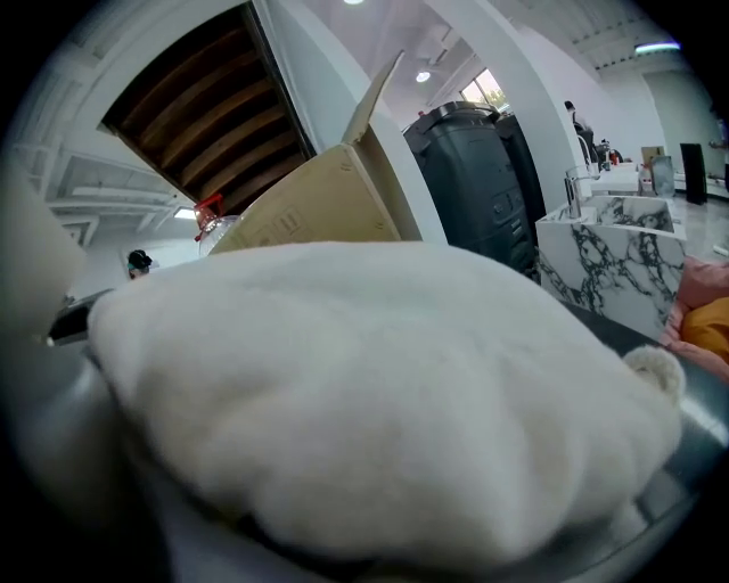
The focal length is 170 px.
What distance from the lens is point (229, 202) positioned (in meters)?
1.459

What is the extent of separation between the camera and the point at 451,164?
1.856 feet

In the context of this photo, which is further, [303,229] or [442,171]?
[442,171]

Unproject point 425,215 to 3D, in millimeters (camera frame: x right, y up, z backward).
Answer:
(195, 247, -542)

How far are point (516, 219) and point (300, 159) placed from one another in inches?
77.25

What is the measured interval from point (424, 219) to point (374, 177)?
0.284 meters

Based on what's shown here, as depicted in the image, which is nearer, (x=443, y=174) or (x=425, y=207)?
(x=425, y=207)

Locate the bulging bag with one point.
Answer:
[375, 399]

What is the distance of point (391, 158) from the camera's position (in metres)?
0.469

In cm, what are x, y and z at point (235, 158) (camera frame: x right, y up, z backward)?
(-128.7, 125.6, -117.2)

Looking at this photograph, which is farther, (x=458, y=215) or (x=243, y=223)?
(x=458, y=215)

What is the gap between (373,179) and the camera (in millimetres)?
305

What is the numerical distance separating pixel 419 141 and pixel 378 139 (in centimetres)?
27.4

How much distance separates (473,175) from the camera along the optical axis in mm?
562

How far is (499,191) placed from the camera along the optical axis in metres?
0.592

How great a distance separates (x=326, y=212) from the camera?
0.291m

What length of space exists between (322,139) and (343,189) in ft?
4.487

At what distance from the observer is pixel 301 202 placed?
0.274 metres
